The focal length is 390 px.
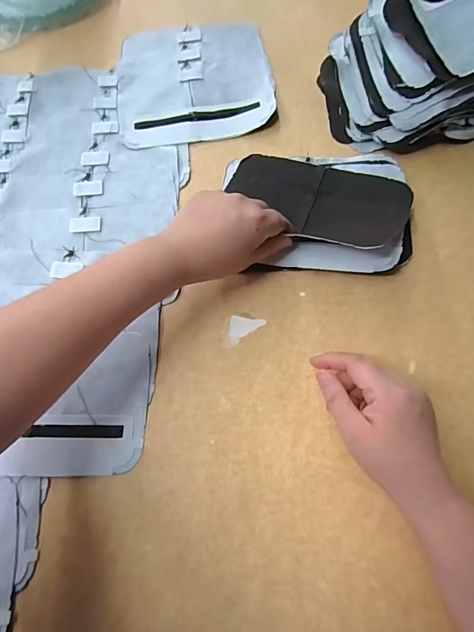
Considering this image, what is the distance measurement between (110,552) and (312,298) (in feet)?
0.94

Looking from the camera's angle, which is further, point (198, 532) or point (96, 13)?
point (96, 13)

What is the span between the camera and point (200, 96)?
1.620 ft

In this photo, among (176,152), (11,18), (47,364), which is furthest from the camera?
(11,18)

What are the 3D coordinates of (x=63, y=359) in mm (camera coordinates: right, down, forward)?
(-118, 30, 264)

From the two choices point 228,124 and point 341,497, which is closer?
point 341,497

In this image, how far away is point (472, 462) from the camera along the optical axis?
32.4 cm

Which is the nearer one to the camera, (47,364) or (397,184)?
(47,364)

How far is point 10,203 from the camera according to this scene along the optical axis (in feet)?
1.45

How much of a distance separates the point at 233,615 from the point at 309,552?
0.243 ft

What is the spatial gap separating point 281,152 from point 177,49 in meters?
0.23

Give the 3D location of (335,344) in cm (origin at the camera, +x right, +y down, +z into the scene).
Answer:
(9.4, 2.7, 37.0)

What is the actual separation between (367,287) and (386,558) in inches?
9.30

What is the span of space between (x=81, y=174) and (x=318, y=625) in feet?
1.64

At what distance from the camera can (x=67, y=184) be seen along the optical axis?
17.72 inches

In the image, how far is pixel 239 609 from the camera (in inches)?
11.66

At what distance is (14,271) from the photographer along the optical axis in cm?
40.3

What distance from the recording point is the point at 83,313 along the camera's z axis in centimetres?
26.9

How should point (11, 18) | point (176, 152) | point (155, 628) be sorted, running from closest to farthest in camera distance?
point (155, 628) < point (176, 152) < point (11, 18)

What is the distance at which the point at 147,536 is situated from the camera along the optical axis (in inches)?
12.52

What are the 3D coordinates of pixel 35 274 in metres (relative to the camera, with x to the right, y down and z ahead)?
(-0.211, -0.044, 0.405)

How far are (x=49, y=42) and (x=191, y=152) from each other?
315 millimetres

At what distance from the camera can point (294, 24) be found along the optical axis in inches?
21.58
